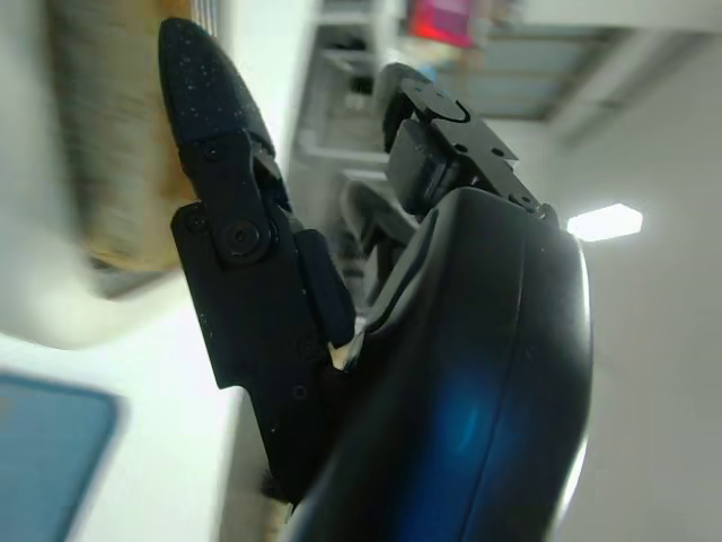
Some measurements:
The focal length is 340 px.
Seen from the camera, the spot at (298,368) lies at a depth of 6.9 cm.
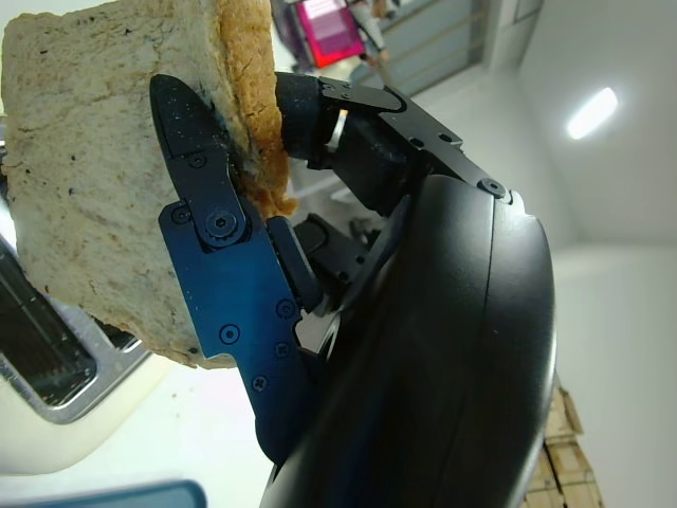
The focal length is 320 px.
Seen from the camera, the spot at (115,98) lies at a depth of 9.2 cm.
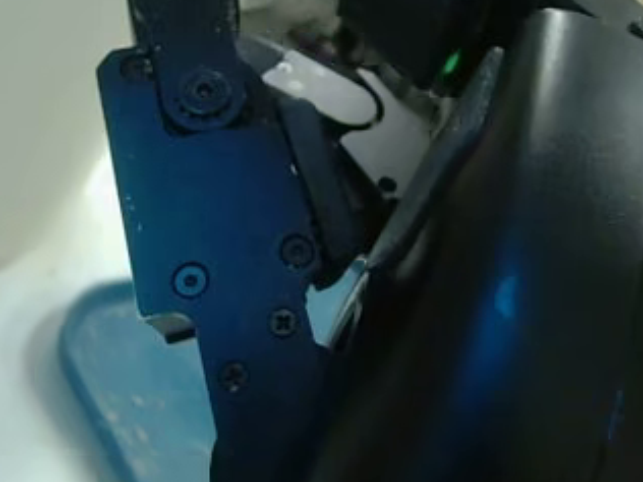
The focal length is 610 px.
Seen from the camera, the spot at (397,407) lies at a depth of 5.8 cm.
